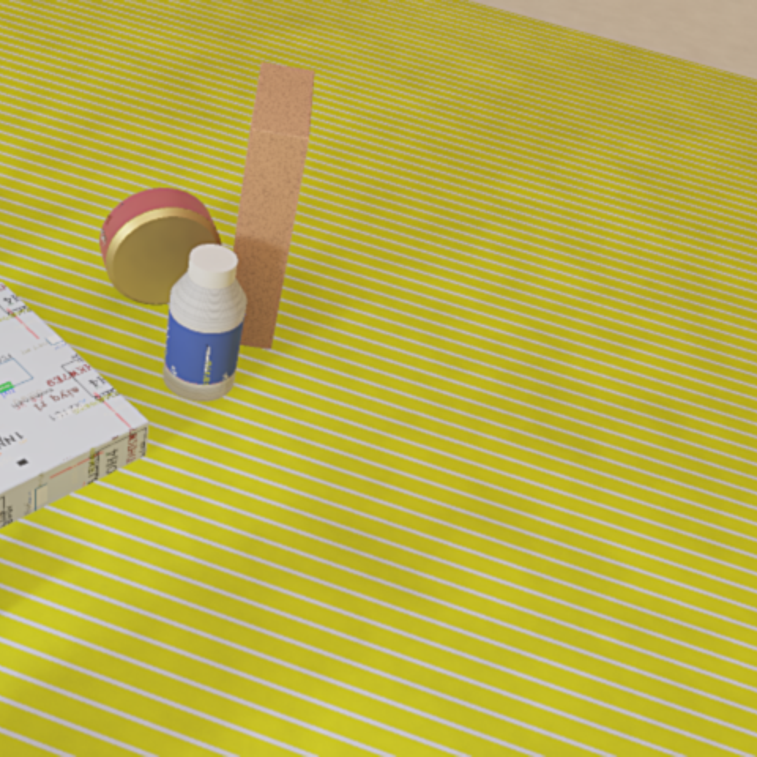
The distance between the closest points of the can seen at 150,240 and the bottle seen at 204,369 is 54 millimeters.
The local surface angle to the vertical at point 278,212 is 0 deg.
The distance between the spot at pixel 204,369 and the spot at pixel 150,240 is 109 millimeters.
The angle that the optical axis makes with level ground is 39 deg.
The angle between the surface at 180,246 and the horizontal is 90 deg.
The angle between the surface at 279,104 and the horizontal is 0 deg.
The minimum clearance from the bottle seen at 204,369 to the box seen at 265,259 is 17 millimeters.
